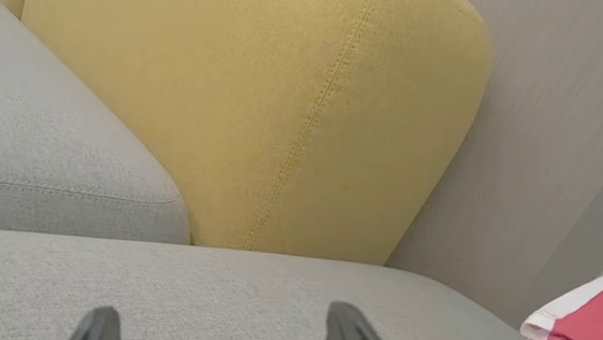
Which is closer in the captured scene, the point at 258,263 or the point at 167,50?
the point at 258,263

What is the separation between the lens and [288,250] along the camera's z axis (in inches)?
25.96

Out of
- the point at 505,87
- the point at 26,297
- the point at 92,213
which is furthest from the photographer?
the point at 505,87

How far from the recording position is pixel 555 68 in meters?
0.756

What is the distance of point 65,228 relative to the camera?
0.490 metres

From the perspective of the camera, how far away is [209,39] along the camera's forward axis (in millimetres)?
728

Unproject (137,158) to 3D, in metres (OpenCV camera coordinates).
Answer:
(-0.200, -0.016, 0.638)

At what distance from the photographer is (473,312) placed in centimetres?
61.6

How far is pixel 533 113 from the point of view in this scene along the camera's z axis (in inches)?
29.93

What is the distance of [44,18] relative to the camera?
47.01 inches

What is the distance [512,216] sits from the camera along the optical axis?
29.50 inches

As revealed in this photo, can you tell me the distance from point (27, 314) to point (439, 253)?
0.662 meters

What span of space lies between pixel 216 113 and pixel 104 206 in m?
0.215

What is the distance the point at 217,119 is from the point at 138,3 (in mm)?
330

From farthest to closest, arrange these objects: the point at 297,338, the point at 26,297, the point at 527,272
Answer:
the point at 527,272
the point at 297,338
the point at 26,297

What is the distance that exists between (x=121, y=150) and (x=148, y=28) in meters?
0.289

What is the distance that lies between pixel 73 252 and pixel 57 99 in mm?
406

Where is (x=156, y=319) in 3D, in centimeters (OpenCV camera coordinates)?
(-8.1, 8.2, 28.0)

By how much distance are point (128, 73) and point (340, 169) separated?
42.3 cm

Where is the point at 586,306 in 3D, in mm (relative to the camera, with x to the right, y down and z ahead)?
(186, 90, 362)

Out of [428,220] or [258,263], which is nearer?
[258,263]

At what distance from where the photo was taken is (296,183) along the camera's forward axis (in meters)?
0.627

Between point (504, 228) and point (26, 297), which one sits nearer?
point (26, 297)
